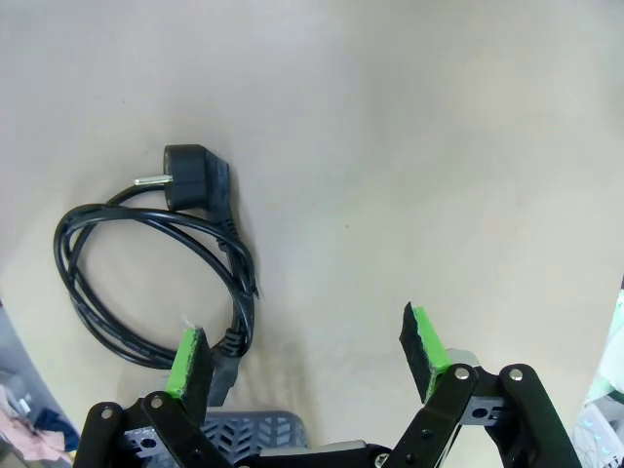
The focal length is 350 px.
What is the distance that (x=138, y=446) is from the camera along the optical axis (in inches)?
3.30

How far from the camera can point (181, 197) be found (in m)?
0.183

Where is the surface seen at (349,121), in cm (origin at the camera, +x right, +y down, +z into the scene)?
(2.1, -6.9, 19.9)

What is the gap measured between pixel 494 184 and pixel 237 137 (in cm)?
16.6

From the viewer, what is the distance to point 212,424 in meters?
0.268

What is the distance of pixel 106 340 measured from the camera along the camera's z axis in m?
0.254

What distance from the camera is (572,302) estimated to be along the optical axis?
24.2 cm

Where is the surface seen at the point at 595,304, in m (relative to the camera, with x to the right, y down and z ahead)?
(0.254, 0.059, 0.243)

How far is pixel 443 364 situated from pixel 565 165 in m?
0.194

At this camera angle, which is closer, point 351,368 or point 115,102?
point 115,102

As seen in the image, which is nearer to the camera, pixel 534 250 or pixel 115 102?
pixel 115 102

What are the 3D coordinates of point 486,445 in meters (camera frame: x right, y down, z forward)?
(0.186, 0.222, 0.305)

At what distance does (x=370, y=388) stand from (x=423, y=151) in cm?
18.8

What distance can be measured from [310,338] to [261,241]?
0.268ft

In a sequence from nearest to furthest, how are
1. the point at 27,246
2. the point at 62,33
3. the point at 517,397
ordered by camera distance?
the point at 517,397 < the point at 62,33 < the point at 27,246

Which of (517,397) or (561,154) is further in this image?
(561,154)

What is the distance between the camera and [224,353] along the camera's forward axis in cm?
22.4

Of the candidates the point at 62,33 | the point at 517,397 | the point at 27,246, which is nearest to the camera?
the point at 517,397

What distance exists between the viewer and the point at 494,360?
0.855 feet

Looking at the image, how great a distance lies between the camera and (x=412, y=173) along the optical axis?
209 millimetres

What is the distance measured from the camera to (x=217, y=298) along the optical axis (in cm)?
24.1

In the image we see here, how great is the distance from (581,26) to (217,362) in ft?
1.157

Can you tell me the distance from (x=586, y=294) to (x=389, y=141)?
22.2 centimetres
